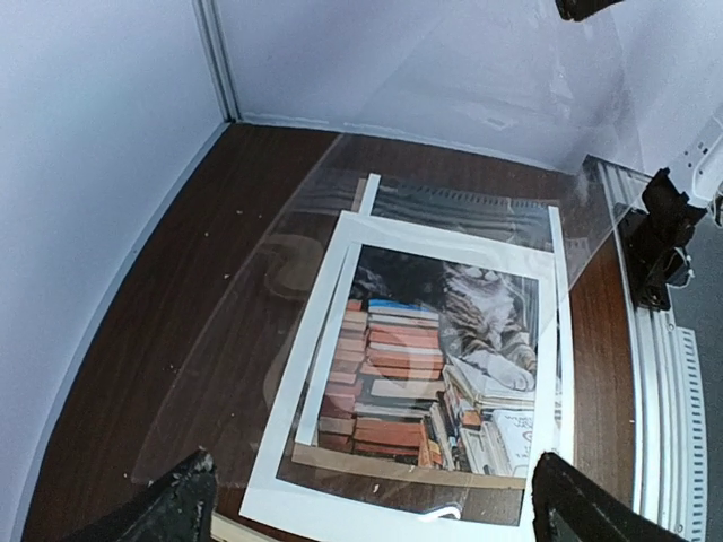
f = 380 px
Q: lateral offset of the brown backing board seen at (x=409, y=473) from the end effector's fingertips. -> Right: 3.5 centimeters
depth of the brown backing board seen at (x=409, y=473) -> 34.5 centimeters
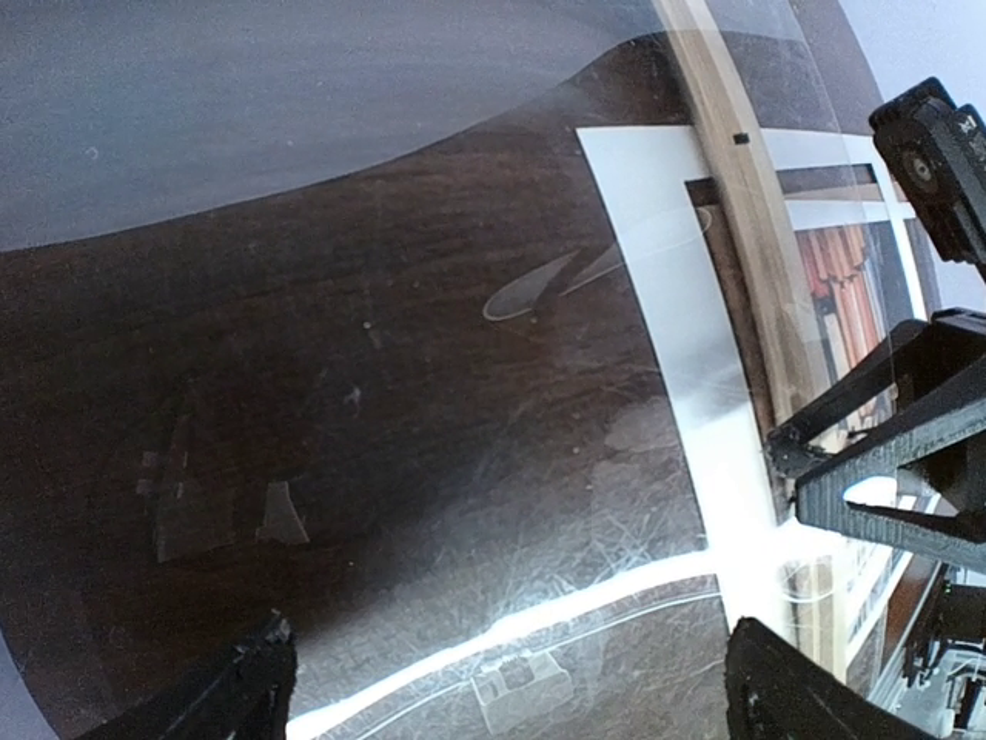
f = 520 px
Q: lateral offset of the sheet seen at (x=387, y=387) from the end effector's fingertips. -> Left: 3.1 centimeters
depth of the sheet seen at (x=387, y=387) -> 12.6 centimeters
